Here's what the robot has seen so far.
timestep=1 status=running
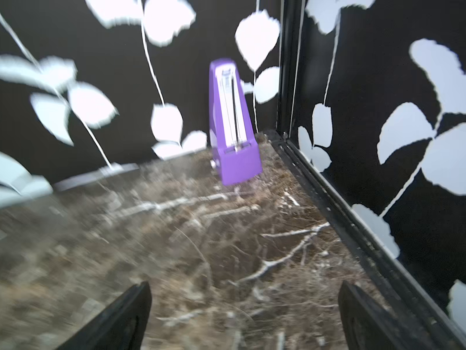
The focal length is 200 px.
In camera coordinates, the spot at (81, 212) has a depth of 16.0 in.
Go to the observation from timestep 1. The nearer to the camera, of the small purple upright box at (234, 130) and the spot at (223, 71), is the spot at (223, 71).
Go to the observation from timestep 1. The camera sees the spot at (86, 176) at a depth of 19.2 in.
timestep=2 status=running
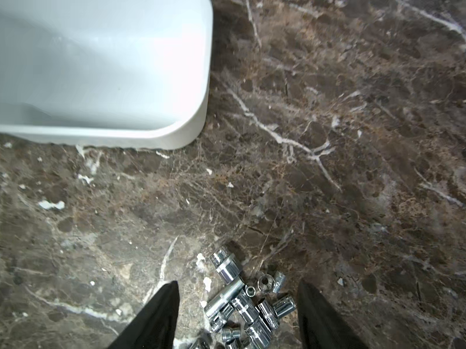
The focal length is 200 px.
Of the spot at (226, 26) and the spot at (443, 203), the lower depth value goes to the spot at (443, 203).
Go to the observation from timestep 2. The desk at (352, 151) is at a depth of 9.1 in.
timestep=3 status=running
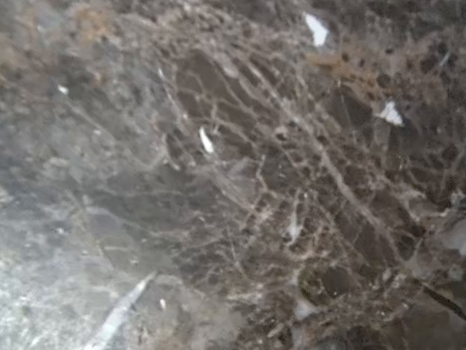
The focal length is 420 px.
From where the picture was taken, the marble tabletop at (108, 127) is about 4.6 in away.
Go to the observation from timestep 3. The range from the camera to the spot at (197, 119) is 4.6 in.
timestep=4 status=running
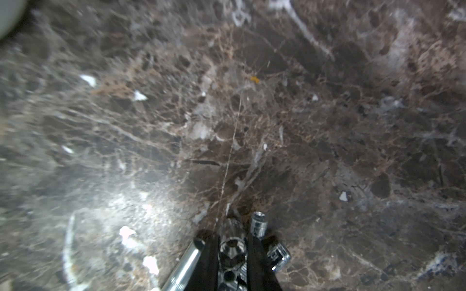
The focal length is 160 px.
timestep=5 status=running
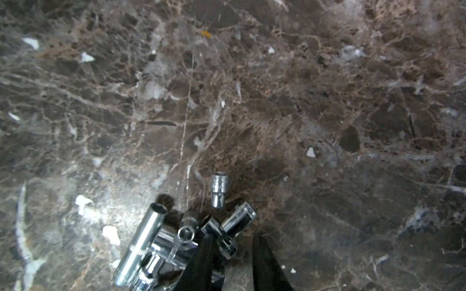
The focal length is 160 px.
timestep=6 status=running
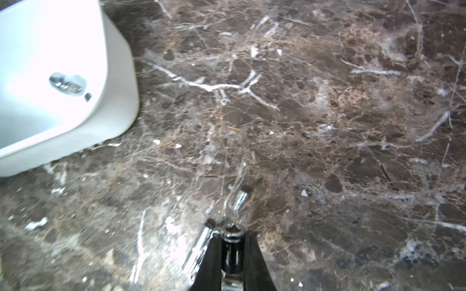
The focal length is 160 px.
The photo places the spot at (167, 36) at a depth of 9.1 in.
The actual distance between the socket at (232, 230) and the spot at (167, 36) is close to 9.9 in.
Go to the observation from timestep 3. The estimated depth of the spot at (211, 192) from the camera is 4.6 in.
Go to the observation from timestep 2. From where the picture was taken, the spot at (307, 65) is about 10.0 in away.
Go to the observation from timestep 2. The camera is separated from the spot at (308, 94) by 9.7 in.
